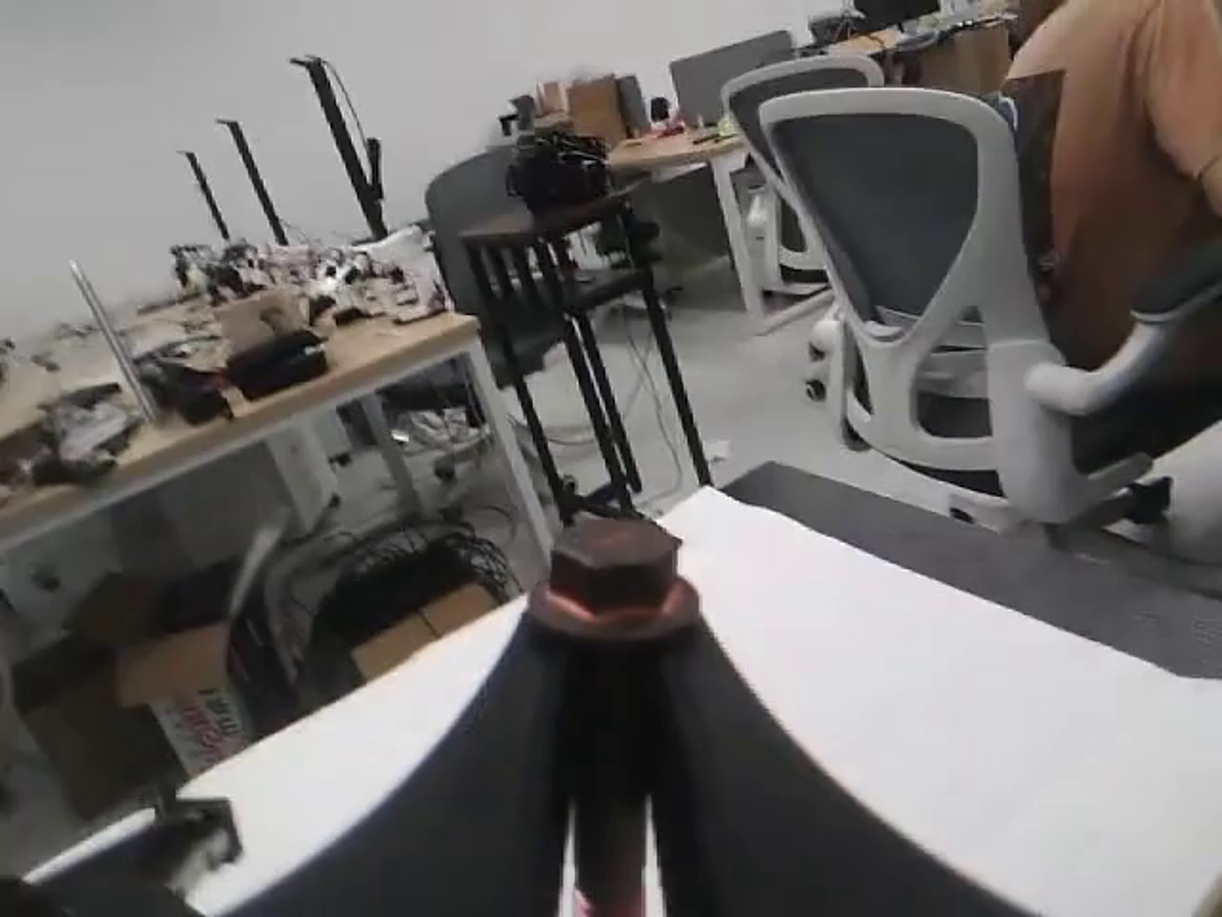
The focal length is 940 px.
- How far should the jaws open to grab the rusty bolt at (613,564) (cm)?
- Just about 1.4 cm.
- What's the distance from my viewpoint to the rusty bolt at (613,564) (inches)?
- About 4.1 in.
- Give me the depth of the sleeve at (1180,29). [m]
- About 1.147 m.
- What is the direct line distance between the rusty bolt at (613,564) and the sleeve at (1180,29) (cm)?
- My estimate is 134.1 cm.
